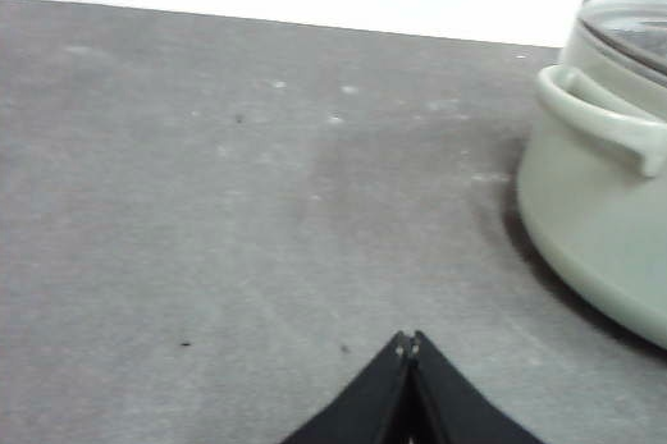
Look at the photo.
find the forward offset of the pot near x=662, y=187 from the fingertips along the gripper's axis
Approximately 13.1 cm
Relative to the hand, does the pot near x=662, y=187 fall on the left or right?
Right
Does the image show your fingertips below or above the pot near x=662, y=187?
Below
